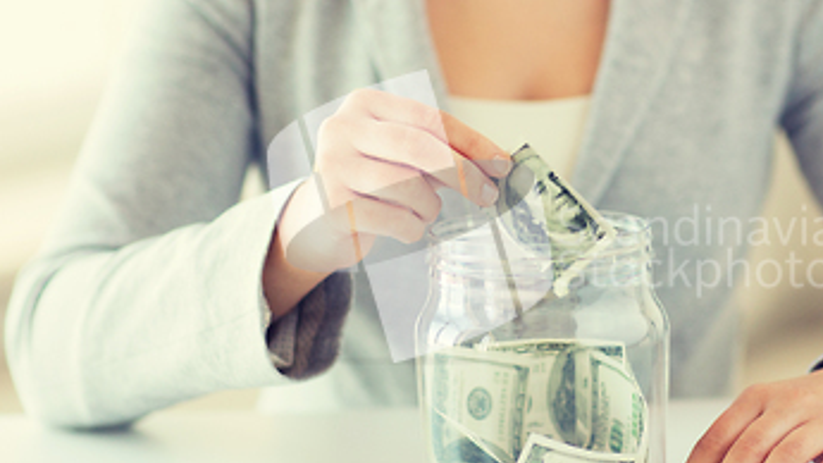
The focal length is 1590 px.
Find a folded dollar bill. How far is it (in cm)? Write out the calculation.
Location: (552, 218)
Endpoints: (514, 153), (588, 263)
Size in pixels = sqrt((588 - 514)**2 + (263 - 153)**2) = 133 px
Real size ~ 6.6 cm
Depth = focal length * real size / size in pixels = 1590 * 6.6 / 133 = 78.9 cm
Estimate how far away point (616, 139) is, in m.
1.14
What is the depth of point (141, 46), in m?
1.13
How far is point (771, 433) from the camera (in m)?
0.86
